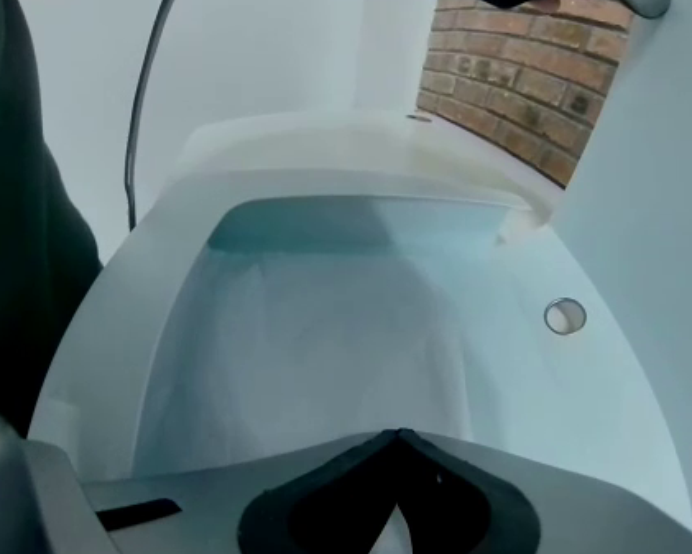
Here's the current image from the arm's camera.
> In terms of distance from the camera, does point (357, 84) exceed point (569, 170)? Yes or no?
Yes
> What depth would a depth sensor at the camera report for point (487, 109)?
About 447 mm
> Which is at a greater distance from the camera, point (480, 147) or point (372, 117)?
Point (372, 117)
